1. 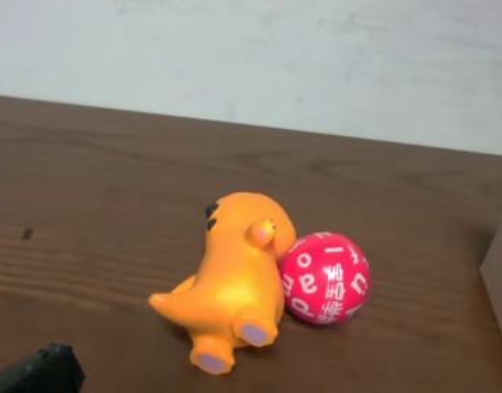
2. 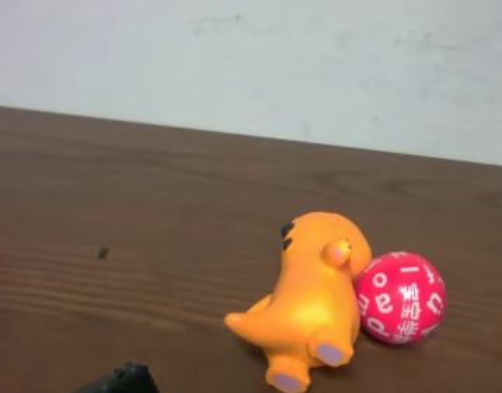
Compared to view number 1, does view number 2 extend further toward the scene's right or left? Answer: left
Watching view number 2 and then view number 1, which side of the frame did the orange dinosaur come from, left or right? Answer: right
